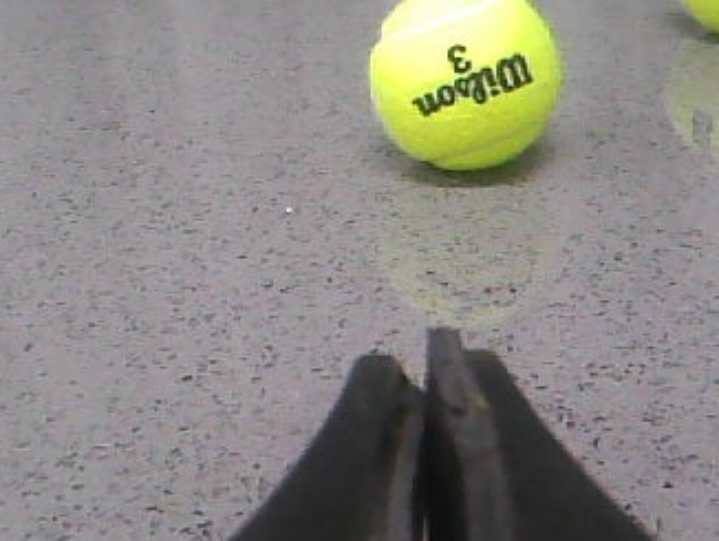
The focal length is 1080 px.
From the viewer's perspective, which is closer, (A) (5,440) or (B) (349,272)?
(A) (5,440)

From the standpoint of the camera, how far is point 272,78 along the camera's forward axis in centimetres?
49.3

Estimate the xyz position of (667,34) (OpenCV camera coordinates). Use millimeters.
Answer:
(154, -118, 530)

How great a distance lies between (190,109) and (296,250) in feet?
0.48

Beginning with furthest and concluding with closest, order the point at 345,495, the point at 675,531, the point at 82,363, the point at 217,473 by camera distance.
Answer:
1. the point at 82,363
2. the point at 217,473
3. the point at 675,531
4. the point at 345,495

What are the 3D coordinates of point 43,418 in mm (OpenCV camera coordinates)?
(-74, 34, 265)

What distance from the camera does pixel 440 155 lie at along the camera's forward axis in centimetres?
36.3

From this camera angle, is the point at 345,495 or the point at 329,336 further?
the point at 329,336

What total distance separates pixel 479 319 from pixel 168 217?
4.78 inches

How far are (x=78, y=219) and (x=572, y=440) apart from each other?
0.19m

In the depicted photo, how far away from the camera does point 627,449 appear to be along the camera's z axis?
24.1 centimetres

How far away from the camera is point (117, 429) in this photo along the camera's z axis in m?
0.26

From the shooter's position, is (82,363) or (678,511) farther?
(82,363)

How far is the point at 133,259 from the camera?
0.34 metres

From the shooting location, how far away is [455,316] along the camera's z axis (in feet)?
0.97

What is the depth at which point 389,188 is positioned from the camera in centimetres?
37.4

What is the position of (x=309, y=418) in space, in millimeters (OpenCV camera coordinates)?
(-11, 34, 258)

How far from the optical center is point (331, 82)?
483mm

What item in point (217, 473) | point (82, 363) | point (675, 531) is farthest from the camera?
point (82, 363)

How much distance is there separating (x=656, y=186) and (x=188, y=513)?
0.21 m

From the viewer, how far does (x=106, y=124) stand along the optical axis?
0.45 m

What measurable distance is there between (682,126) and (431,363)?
329mm

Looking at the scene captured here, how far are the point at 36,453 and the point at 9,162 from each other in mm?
189
